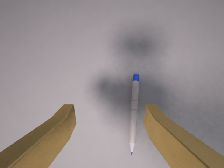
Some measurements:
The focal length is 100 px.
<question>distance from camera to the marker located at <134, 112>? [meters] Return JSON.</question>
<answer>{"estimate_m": 0.183}</answer>
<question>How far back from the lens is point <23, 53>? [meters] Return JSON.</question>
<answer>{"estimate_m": 0.253}</answer>
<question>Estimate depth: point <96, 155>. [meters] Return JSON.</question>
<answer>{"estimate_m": 0.181}</answer>
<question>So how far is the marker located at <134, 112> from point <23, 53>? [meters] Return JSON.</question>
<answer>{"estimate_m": 0.290}</answer>
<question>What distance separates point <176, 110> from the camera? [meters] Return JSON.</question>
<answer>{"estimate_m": 0.188}</answer>
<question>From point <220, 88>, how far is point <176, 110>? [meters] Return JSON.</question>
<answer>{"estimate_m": 0.091}</answer>
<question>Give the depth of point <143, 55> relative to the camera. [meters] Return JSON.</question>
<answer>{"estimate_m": 0.222}</answer>
